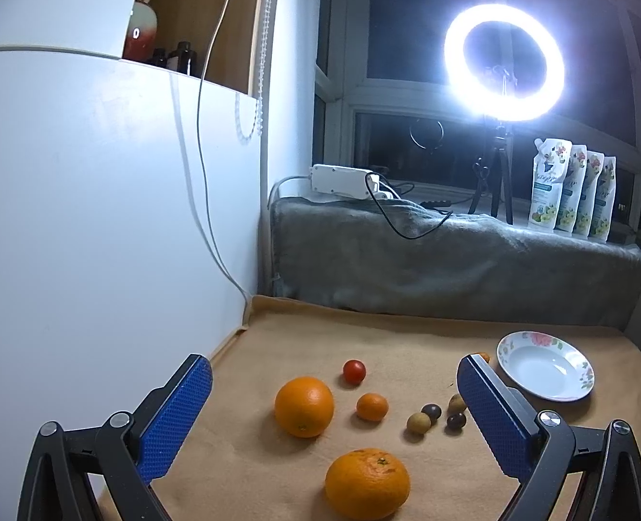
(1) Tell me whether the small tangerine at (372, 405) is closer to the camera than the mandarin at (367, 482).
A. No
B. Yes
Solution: A.
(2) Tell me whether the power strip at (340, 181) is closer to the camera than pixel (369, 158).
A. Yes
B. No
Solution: A.
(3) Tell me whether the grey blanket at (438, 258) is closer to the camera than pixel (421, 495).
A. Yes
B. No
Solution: B.
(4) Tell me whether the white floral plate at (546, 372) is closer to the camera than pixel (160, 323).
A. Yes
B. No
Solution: B.
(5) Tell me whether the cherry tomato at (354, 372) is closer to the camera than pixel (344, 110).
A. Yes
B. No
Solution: A.
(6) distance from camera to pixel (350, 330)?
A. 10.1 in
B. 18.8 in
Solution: B.
